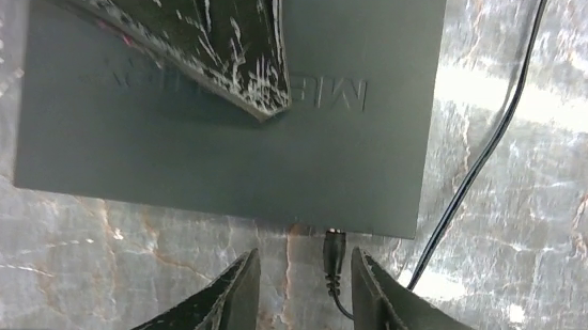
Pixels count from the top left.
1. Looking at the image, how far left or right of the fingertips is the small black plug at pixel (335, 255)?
0.012 m right
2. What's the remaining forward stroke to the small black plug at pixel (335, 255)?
~0.015 m
